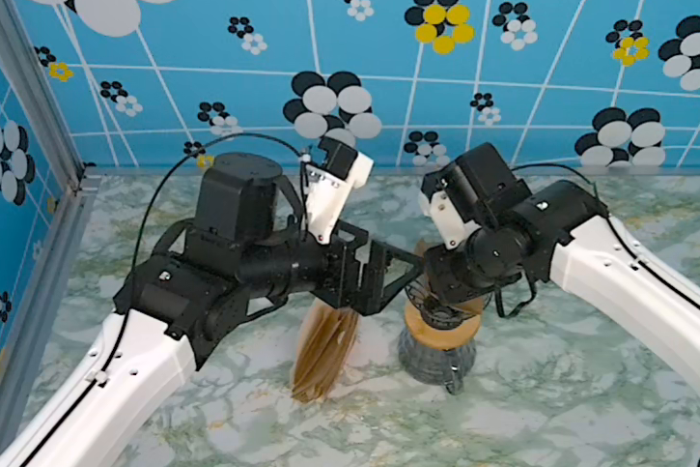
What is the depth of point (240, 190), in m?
0.550
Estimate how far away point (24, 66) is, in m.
1.064
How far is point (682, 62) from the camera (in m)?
1.106
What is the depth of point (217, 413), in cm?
95.3
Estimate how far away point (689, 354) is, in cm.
52.4
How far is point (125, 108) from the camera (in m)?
1.175
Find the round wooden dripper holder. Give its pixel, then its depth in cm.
(442, 339), 90.1 cm
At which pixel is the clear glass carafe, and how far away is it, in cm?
(449, 367), 90.1 cm
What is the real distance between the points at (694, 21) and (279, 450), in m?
0.848
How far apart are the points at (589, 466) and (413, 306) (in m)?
0.312
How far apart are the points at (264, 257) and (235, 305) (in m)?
0.066
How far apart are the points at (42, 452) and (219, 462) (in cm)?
49.1
